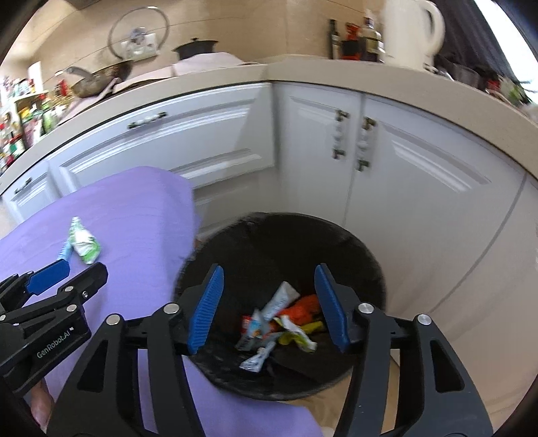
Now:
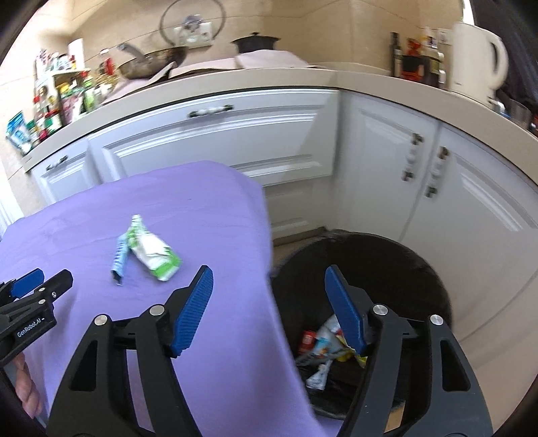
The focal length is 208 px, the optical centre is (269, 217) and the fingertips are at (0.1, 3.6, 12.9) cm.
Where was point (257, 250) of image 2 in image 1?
[159, 233]
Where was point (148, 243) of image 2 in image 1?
[79, 235]
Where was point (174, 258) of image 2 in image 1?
[96, 245]
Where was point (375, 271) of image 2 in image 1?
[303, 250]
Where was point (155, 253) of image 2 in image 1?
[82, 242]
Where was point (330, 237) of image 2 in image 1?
[246, 220]
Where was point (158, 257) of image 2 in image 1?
[85, 245]
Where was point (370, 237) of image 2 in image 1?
[289, 216]
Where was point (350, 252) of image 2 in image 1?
[272, 233]
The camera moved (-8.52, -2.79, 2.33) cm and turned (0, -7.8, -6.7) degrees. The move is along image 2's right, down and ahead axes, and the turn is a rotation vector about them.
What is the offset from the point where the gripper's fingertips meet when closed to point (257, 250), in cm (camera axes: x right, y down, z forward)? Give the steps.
Match in image 1: (159, 233)
Lens distortion: too large to triangulate
Depth by eye ≈ 20.1 cm
Right of the camera = (x - centre x) * depth / focal length = (257 - 269) * 20.1 / 208 = -1.2 cm
Down from the camera = (y - centre y) * depth / focal length = (250 - 217) * 20.1 / 208 = 3.2 cm
From the fingertips = (right, down, depth) - fingertips = (-1.2, 3.2, 20.1) - (0.1, 3.6, 12.9) = (-1.3, -0.4, 7.2) cm
Between the fingers? no
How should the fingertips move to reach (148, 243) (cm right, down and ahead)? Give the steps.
Match in image 1: (79, 235)
Lens distortion: too large to triangulate
Depth by eye ≈ 17.3 cm
Right of the camera ≈ -11.6 cm
Down from the camera ≈ 2.5 cm
From the fingertips = (right, down, depth) - fingertips = (-11.6, 2.5, 17.3) - (0.1, 3.6, 12.9) = (-11.7, -1.1, 4.4) cm
Between the fingers? no
